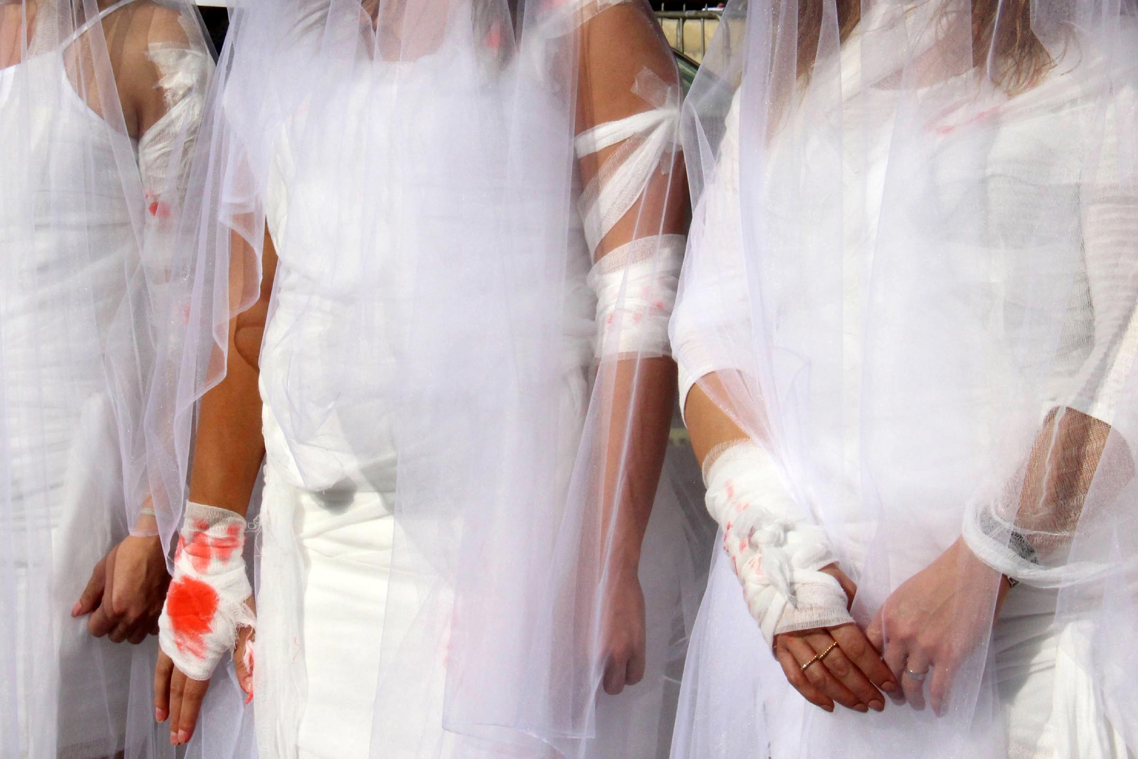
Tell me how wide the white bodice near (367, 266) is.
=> Looks like 0.260m.
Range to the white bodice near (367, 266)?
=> I'd estimate 1.335m.
